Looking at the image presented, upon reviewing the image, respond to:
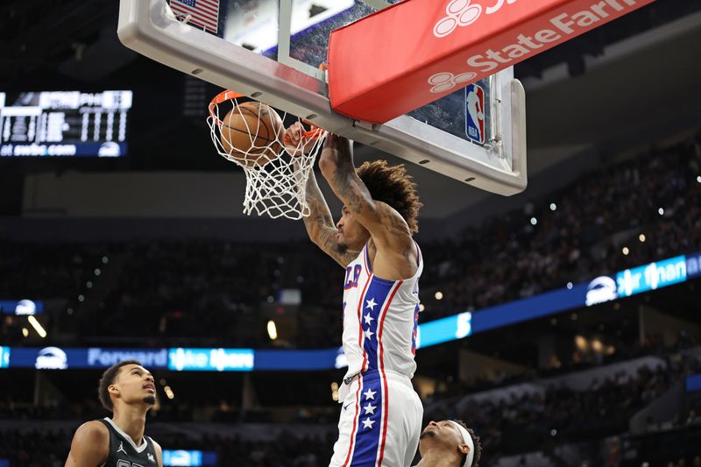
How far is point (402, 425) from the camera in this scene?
3.61 metres

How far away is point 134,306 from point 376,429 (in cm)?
2031

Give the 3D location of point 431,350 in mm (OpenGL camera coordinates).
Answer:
(1847, -2656, -21734)

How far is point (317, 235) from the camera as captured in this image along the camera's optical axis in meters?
4.54

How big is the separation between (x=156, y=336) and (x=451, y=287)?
22.7 ft

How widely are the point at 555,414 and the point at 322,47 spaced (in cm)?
1370

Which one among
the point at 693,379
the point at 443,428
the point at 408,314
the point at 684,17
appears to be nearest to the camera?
the point at 408,314

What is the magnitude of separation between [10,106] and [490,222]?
446 inches

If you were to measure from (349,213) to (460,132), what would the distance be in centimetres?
67

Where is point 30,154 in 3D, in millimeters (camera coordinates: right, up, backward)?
(-5792, 1426, -17250)

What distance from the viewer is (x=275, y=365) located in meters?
21.6

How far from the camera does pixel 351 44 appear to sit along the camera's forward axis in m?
3.97

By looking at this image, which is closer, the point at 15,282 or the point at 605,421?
the point at 605,421

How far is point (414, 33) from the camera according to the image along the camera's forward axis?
3777mm

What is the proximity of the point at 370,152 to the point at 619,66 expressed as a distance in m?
6.57

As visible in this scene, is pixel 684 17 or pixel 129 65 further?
pixel 129 65

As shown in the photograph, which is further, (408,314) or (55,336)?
(55,336)

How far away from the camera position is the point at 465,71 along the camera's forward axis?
3.73 metres

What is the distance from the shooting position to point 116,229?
84.6ft

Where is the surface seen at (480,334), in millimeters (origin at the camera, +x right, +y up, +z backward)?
(2739, -2121, -20078)

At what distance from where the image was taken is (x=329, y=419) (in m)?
20.5

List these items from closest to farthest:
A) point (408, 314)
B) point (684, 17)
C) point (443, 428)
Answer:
1. point (408, 314)
2. point (443, 428)
3. point (684, 17)

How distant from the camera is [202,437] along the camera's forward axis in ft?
65.1
